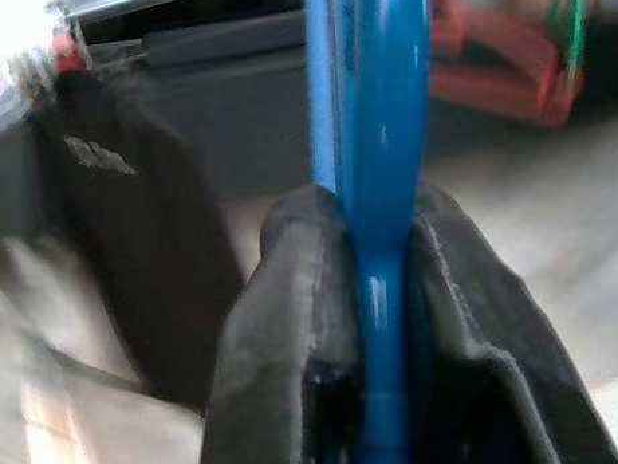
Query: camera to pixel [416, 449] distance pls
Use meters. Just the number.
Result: 0.070
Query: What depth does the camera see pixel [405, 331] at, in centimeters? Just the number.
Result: 7.1
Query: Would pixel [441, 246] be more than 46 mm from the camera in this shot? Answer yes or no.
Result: yes
